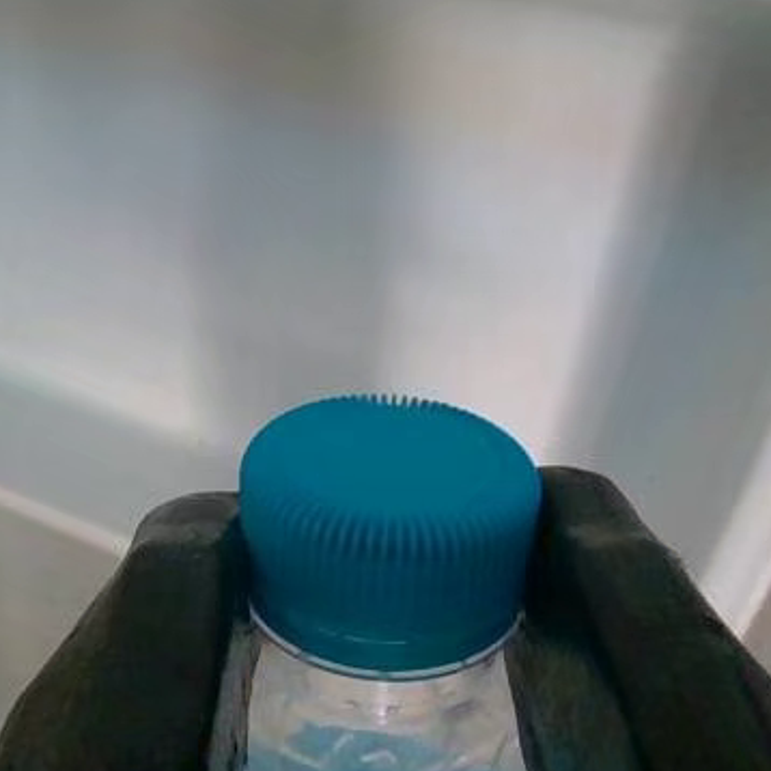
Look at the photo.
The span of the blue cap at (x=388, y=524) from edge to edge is 2.7 centimetres.
